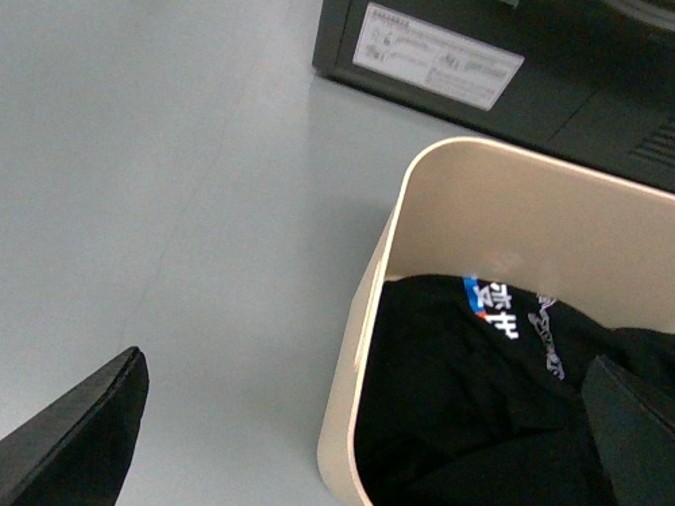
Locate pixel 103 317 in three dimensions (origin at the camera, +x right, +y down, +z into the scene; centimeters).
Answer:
(-22.9, 6.3, 51.3)

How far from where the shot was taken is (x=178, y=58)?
65.5cm

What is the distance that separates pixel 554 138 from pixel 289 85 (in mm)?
321

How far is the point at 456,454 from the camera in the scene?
449mm

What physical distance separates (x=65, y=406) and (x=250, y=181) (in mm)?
540

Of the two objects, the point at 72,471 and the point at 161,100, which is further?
the point at 161,100

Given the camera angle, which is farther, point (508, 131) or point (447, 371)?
point (508, 131)

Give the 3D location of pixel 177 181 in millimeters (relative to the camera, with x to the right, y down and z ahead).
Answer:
(-176, -79, 588)

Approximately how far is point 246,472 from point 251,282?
0.185 meters

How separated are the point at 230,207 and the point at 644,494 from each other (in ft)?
1.750

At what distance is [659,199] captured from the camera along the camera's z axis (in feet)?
1.221

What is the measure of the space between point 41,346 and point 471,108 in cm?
52.6

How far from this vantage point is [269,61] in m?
0.678

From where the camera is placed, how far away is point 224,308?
0.536 metres

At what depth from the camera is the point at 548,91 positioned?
58.9 centimetres

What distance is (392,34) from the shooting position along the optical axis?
581mm

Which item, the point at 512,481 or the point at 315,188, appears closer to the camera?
the point at 512,481

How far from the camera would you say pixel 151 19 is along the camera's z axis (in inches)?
26.48

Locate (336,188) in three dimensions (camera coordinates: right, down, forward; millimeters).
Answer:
(-1, -73, 616)

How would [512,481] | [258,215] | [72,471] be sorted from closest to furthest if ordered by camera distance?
[72,471], [512,481], [258,215]

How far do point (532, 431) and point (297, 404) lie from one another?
20.9cm

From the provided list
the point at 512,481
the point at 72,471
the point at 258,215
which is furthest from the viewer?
the point at 258,215

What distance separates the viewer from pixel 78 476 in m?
0.074
